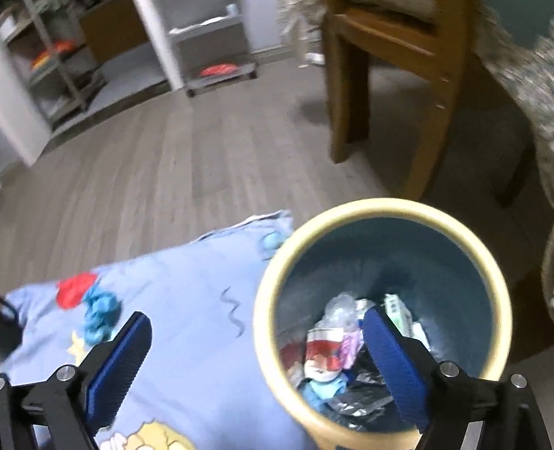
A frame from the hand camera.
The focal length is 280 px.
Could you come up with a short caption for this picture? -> Robot gripper above a cloth and trash bin
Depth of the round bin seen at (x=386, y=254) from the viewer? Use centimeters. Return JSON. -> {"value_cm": 36.0}
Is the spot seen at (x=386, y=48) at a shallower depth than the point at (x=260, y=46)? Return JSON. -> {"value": true}
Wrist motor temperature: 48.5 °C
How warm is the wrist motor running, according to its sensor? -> 48.5 °C
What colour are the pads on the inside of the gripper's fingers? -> The pads are blue.
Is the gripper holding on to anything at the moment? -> No, nothing
